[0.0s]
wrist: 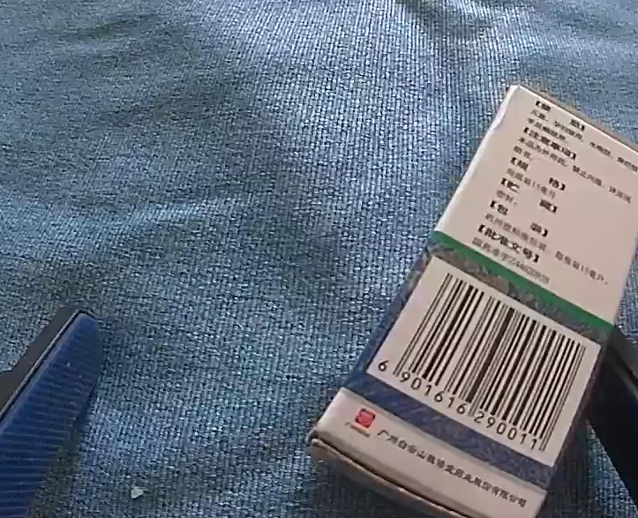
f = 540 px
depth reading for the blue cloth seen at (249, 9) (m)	0.163
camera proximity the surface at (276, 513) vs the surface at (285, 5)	surface at (276, 513)
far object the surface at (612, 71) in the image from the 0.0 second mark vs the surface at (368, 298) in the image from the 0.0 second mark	surface at (612, 71) in the image from the 0.0 second mark
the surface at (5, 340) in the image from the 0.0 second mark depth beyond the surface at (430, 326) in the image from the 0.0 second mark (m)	0.039
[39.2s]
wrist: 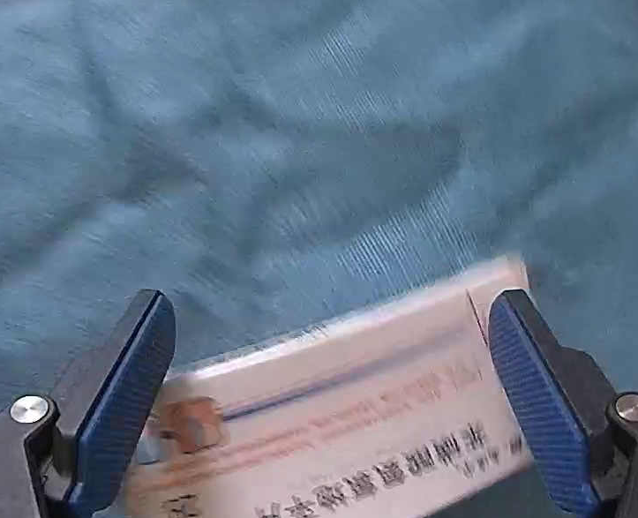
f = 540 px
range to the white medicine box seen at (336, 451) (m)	0.119
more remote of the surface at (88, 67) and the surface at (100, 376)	surface at (88, 67)
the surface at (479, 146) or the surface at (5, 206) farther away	surface at (479, 146)
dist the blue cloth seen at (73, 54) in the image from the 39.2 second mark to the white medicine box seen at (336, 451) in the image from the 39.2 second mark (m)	0.135
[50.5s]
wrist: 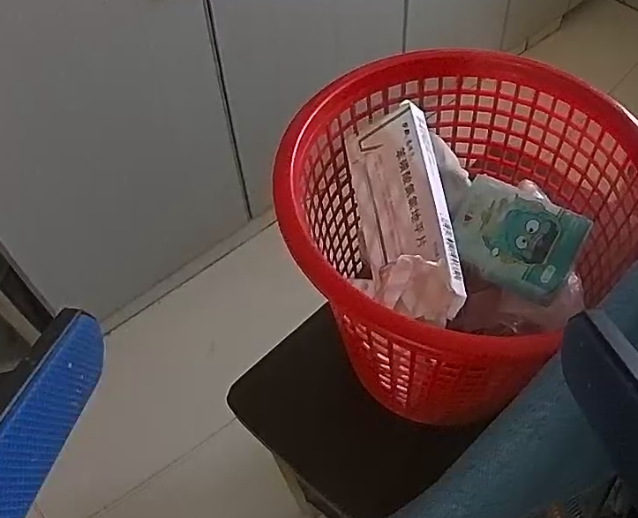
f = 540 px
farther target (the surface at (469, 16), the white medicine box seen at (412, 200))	surface at (469, 16)
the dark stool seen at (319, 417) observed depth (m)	0.370
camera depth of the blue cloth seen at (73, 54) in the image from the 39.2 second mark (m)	0.148
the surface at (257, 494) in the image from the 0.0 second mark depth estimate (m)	0.103
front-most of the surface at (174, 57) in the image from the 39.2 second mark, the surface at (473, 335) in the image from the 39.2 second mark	surface at (473, 335) in the image from the 39.2 second mark
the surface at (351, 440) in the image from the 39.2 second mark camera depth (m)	0.120
